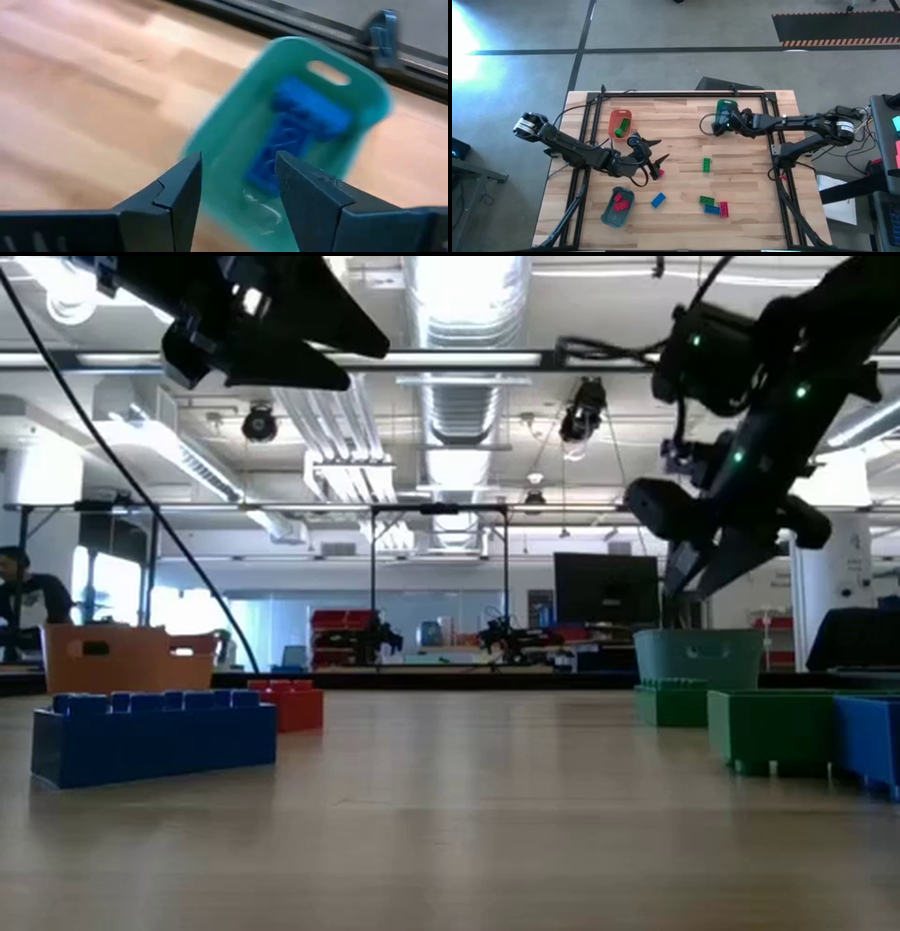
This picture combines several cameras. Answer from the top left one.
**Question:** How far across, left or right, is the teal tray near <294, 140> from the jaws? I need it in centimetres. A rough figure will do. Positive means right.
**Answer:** +5

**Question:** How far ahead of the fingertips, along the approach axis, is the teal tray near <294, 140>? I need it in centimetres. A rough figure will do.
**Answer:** 8

